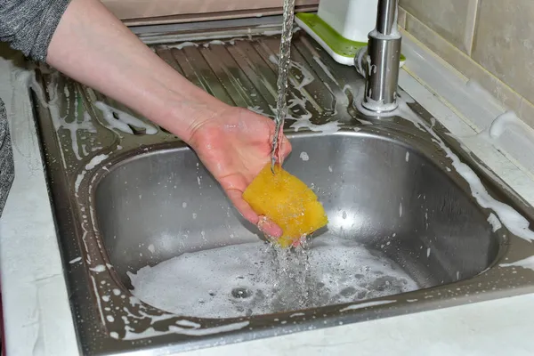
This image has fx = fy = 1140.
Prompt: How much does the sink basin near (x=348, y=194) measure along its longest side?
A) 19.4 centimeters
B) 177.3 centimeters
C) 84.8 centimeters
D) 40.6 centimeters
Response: D)

